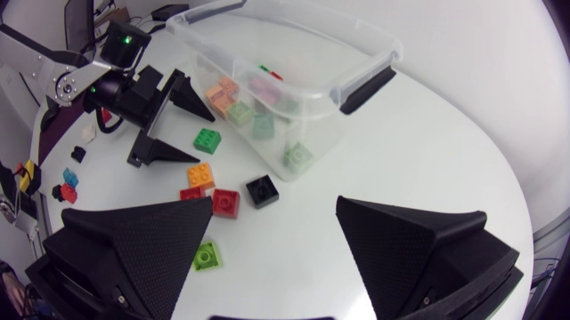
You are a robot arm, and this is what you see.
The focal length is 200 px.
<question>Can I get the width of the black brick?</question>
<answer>3.3 cm</answer>
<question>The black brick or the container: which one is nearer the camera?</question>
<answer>The container</answer>
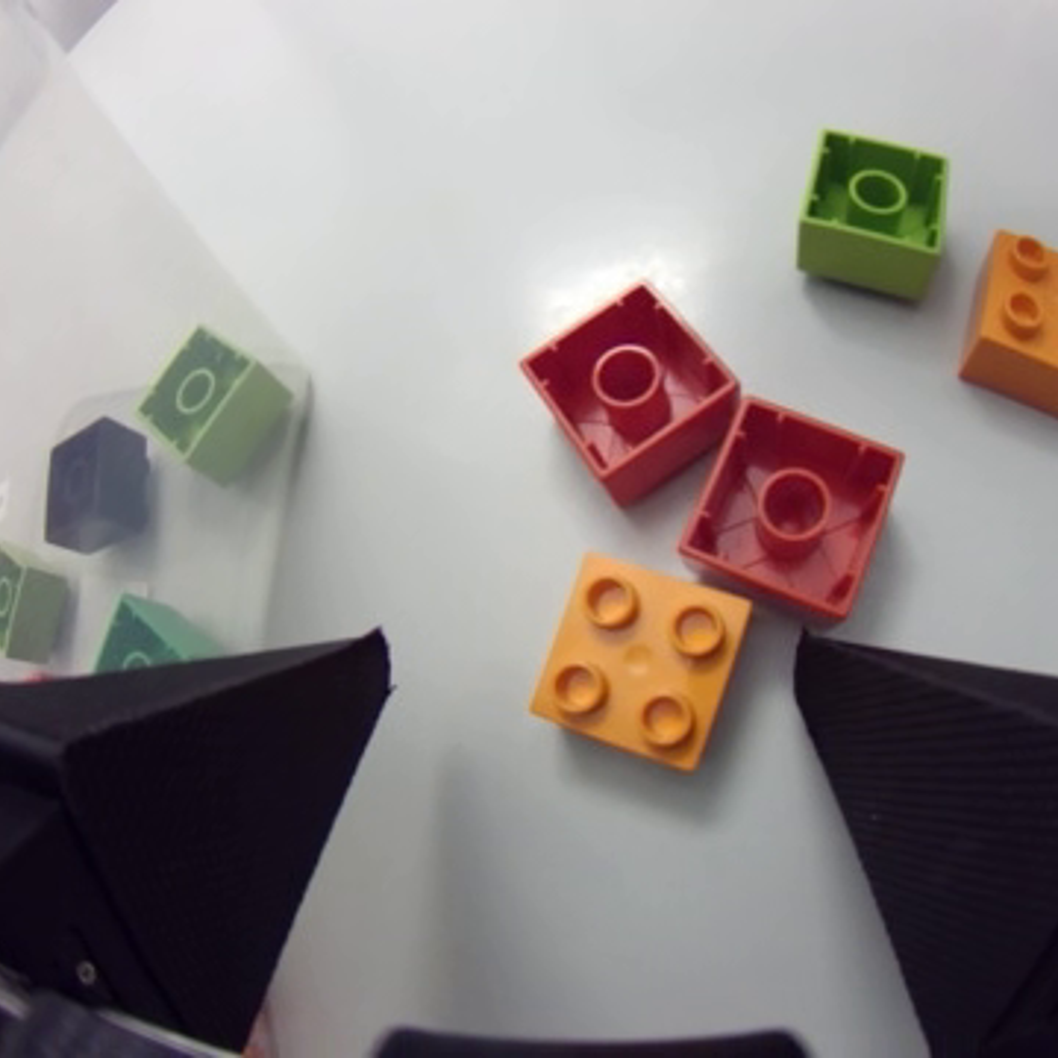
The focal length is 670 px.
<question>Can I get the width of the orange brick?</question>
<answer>3.1 cm</answer>
